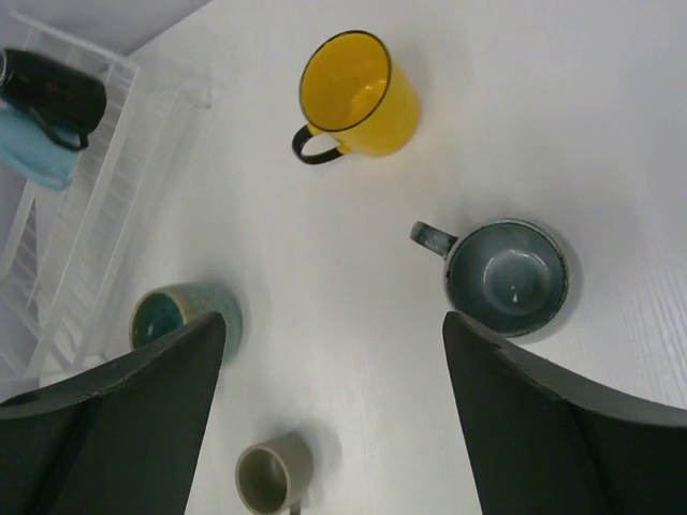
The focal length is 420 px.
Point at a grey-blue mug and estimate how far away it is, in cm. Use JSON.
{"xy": [507, 273], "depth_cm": 35.3}
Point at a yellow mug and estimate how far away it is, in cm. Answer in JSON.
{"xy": [359, 99], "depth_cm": 42.4}
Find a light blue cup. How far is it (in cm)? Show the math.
Pixel: (46, 163)
Edges: (19, 172), (43, 133)
Size in the image = sqrt((43 - 19)^2 + (172 - 133)^2) = 46 px
Actual size: about 6.1 cm
Depth = focal length * actual size / size in the image = 420 * 6.1 / 46 = 55.7 cm
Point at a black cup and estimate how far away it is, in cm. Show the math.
Pixel: (66, 99)
Edges: (35, 120), (60, 63)
Size in the image = sqrt((60 - 35)^2 + (120 - 63)^2) = 62 px
Actual size: about 8.0 cm
Depth = focal length * actual size / size in the image = 420 * 8.0 / 62 = 54.2 cm
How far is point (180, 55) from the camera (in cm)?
58.4
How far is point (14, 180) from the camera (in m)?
0.77
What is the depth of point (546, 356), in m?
0.34
